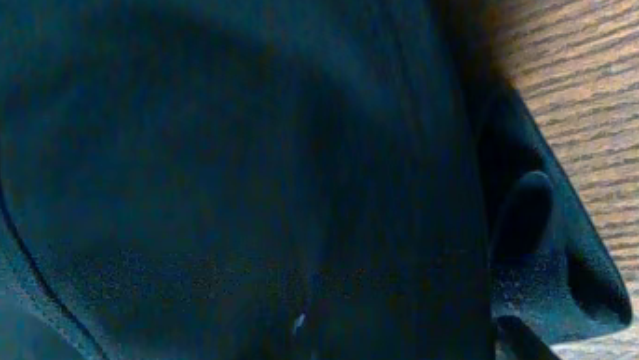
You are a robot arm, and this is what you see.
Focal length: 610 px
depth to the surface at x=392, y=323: 0.115 m.
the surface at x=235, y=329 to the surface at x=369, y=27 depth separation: 0.049 m.
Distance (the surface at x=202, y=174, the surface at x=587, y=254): 0.083 m.
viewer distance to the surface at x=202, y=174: 0.139 m.
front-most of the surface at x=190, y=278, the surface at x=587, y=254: The surface at x=587, y=254.
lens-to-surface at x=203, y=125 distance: 0.133 m.
